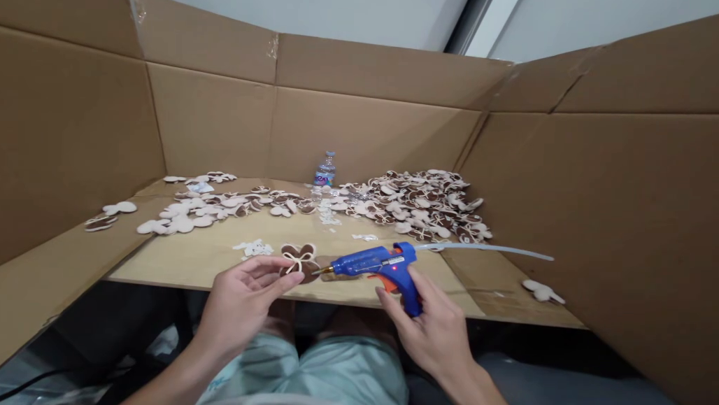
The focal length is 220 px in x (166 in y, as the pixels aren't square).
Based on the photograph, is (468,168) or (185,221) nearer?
(185,221)

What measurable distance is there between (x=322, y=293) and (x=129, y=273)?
0.337 m

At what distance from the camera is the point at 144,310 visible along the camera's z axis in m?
0.673

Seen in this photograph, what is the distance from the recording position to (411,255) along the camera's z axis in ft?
0.940

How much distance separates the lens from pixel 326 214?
665 mm

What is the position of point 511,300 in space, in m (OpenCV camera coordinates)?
(0.276, 0.245, 0.508)

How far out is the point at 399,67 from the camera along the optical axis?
70.5 centimetres

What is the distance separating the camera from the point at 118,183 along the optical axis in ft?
1.512

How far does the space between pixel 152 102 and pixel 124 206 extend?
0.394 meters

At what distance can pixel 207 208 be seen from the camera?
513mm

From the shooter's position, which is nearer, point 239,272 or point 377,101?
point 239,272

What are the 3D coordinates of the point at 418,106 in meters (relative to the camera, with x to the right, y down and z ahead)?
(0.196, -0.442, 0.795)

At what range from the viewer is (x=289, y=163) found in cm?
82.4

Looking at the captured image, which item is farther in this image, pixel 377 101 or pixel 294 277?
pixel 377 101

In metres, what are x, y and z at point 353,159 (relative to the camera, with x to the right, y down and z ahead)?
(-0.027, -0.224, 0.854)

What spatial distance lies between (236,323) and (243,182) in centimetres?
68.9

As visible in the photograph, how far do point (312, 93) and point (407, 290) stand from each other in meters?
0.782

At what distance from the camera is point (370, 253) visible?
27.2 cm

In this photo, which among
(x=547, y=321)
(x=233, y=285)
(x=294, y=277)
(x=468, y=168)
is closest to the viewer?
(x=233, y=285)

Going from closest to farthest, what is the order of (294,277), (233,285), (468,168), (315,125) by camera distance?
(233,285), (294,277), (315,125), (468,168)

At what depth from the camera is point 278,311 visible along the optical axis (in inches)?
17.76

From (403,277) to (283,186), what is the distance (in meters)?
0.649

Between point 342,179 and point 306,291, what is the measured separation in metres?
0.599
